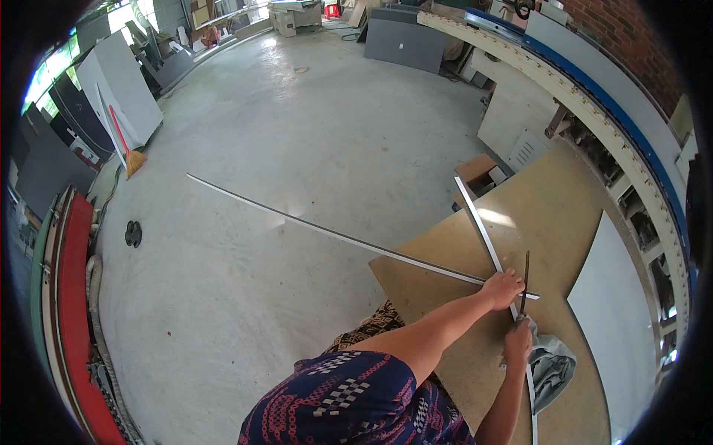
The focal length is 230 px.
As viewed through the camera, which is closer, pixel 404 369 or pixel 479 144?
pixel 404 369

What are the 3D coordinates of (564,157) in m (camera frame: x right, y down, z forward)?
(1.073, -0.279, 0.792)

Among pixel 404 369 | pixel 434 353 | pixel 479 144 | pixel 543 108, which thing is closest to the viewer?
pixel 404 369

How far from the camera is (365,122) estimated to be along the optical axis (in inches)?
69.18

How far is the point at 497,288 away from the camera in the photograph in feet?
1.39

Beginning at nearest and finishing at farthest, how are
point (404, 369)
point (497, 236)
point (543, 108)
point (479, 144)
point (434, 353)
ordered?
point (404, 369)
point (434, 353)
point (497, 236)
point (543, 108)
point (479, 144)

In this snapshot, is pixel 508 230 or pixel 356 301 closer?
pixel 508 230

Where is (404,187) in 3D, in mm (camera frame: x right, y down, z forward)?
(290, -150, 1403)

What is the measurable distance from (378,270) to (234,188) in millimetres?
1252

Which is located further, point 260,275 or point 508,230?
point 260,275

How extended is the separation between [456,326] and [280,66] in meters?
3.64

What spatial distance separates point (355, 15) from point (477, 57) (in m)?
5.46

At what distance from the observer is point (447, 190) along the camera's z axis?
1.39 m

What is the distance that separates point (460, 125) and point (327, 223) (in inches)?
58.43

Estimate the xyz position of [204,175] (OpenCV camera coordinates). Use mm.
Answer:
(-1215, -289, 1500)

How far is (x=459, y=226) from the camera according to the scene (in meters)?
0.57

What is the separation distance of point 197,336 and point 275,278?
0.61 metres

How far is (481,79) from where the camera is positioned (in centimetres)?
220.1

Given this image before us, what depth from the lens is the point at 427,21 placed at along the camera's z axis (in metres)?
1.03

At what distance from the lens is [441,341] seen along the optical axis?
254mm

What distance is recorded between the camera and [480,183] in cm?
118.5

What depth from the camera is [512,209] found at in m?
0.61

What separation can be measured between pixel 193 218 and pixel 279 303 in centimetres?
94.6
